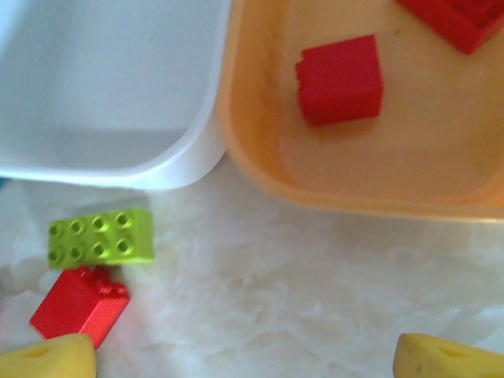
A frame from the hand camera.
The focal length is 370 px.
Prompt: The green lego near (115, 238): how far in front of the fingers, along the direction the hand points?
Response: 122 mm

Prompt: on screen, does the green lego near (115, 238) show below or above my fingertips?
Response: Above

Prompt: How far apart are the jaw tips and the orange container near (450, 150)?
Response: 169 mm

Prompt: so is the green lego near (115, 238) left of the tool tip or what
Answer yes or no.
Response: Yes

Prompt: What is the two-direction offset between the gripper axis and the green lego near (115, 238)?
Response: Left: 76 mm and down: 35 mm

